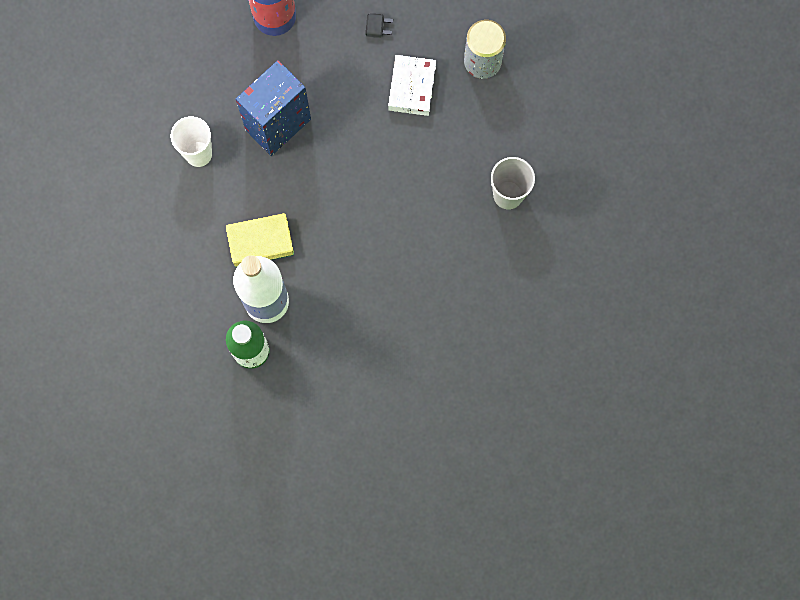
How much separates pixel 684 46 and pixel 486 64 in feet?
1.200

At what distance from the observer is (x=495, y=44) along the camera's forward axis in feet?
8.856

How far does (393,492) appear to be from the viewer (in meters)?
2.685

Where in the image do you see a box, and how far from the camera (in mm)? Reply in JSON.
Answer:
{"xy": [412, 85], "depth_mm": 2783}

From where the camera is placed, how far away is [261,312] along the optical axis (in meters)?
2.634

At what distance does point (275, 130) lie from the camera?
2685 mm

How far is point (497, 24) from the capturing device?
2.706m

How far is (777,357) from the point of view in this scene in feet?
8.948

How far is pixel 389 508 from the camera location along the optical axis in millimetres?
2680

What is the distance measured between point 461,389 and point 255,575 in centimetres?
46.0

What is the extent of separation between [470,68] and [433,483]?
714mm

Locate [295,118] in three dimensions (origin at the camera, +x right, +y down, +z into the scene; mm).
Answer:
(-176, -306, 2721)

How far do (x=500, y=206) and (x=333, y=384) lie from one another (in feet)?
1.370

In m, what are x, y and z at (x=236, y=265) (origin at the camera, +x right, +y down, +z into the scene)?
(-0.277, -0.058, 2.739)

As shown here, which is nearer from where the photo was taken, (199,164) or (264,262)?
(264,262)

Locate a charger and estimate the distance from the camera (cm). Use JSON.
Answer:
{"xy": [376, 25], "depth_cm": 281.4}

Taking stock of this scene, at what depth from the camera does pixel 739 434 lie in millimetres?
2703
